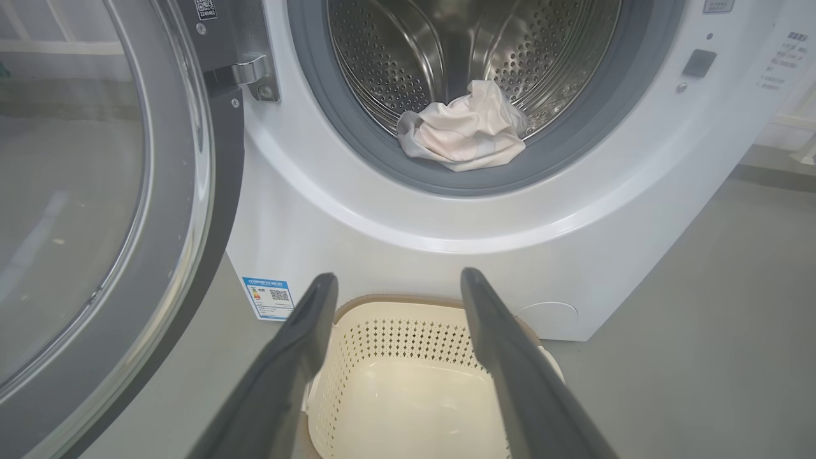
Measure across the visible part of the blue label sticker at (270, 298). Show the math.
Real size ~ 6.2 cm
Endpoints: (250, 298), (291, 298)
Size in pixels = 291 - 250 = 41 px
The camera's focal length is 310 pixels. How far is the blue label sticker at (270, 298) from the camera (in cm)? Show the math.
Depth = focal length * real size / size in pixels = 310 * 6.2 / 41 = 46.9 cm
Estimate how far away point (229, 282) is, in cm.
55.7
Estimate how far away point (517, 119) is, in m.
0.361
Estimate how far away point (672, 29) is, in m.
0.240
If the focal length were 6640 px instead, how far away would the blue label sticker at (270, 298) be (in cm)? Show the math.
Depth = focal length * real size / size in pixels = 6640 * 6.2 / 41 = 1004.1 cm
